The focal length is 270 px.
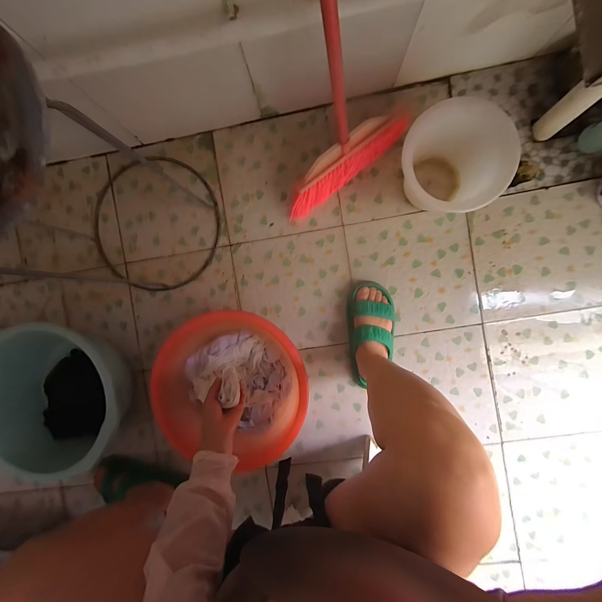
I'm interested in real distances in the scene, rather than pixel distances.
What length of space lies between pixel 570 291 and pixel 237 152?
89.1 centimetres

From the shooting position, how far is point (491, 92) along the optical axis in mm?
644

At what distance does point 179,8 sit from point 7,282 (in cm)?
83.3

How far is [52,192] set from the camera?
740 mm

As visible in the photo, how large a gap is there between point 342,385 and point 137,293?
61.8 centimetres

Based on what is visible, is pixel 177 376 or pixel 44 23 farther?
pixel 177 376

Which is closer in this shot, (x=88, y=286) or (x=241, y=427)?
(x=241, y=427)

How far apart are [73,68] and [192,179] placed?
0.913 ft

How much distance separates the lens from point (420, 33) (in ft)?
1.74

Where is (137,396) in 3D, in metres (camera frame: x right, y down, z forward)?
(-0.452, 0.265, 0.747)

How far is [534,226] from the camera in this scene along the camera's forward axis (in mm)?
652

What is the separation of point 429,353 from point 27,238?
1.16 metres

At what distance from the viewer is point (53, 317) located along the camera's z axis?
31.31 inches

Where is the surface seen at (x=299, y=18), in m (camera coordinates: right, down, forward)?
(-0.002, -0.485, 0.463)

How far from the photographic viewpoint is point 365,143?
0.59 meters

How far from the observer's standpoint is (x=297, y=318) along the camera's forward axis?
71.1 centimetres

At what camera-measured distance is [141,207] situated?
734 mm

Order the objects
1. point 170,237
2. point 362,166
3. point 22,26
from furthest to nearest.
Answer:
point 170,237 > point 362,166 > point 22,26

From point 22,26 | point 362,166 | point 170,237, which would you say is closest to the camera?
point 22,26

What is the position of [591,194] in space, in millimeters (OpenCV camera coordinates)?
(699, -256, 649)

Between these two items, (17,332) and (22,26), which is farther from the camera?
(17,332)

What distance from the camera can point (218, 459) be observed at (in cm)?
46.6

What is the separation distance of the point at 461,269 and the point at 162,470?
92.2 centimetres
